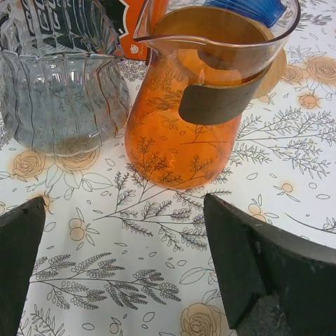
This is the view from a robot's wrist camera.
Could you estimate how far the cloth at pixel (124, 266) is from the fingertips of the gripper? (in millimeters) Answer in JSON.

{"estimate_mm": 65}

